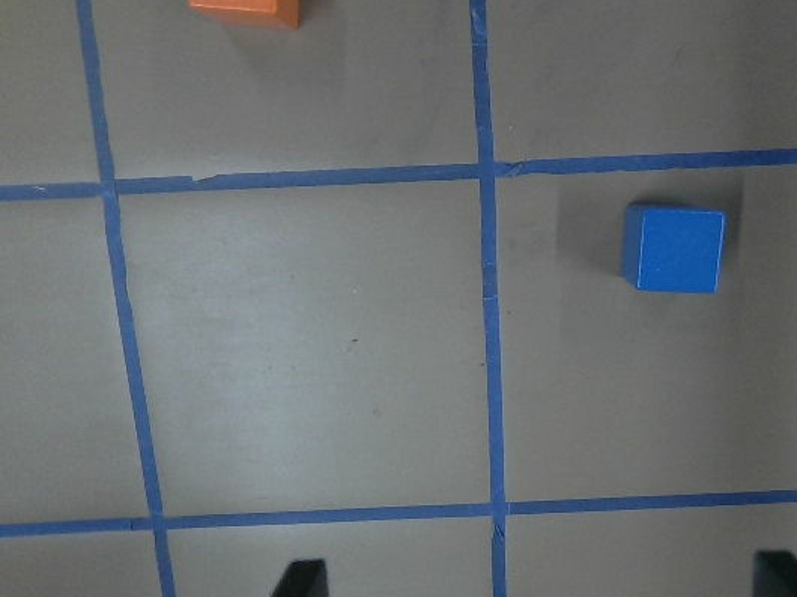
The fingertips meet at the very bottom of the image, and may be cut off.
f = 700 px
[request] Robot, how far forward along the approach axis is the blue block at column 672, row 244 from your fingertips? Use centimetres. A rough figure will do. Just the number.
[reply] 26
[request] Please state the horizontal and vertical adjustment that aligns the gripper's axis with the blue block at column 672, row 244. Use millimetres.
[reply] 99 right, then 79 up
